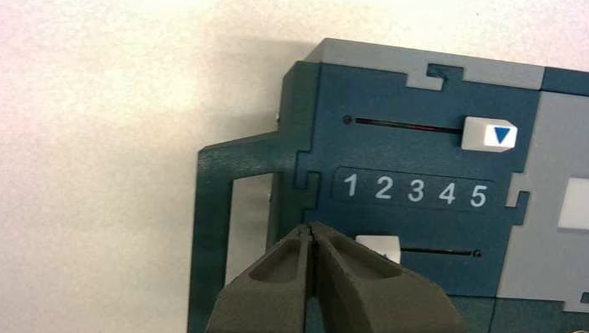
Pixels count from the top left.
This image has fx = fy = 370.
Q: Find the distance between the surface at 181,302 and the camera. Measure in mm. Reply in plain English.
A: The surface at 181,302 is at a depth of 250mm.
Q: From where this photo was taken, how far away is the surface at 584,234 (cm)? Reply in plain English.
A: The camera sees the surface at 584,234 at a depth of 17.8cm.
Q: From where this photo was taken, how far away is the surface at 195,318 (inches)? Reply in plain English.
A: The surface at 195,318 lies at roughly 6.3in from the camera.
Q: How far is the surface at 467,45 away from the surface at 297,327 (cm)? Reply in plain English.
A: Between the surface at 467,45 and the surface at 297,327, the distance is 23.9cm.
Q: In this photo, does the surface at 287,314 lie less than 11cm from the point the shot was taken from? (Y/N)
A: Y
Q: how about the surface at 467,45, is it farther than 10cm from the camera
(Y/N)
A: Y
